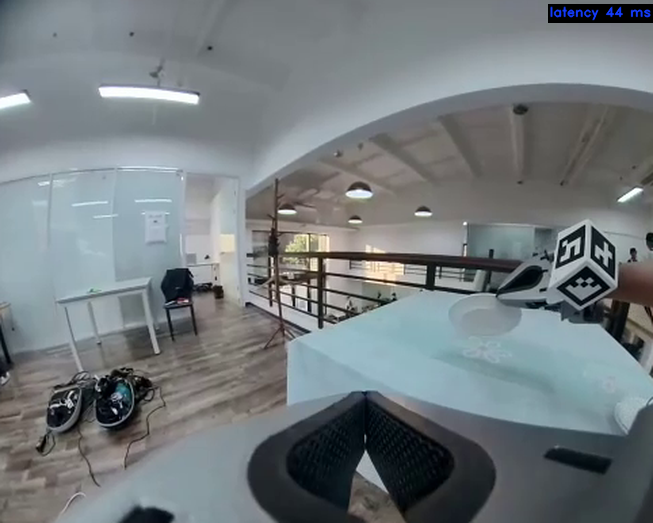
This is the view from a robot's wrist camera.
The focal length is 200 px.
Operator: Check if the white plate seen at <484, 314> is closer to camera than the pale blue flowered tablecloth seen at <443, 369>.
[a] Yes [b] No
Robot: a
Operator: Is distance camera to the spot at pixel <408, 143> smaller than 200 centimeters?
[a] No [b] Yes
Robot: a
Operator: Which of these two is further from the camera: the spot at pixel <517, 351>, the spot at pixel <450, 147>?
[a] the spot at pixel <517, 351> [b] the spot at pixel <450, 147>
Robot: b
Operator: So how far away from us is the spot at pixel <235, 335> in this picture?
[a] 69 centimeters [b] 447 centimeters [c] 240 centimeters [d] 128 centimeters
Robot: c
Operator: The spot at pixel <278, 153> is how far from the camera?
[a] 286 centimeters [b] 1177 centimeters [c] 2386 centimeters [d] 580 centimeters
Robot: a
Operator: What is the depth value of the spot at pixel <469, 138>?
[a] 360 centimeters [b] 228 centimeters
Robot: a
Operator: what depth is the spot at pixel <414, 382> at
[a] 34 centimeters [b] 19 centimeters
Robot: a
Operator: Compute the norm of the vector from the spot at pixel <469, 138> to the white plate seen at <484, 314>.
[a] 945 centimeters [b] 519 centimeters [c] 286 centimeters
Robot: b
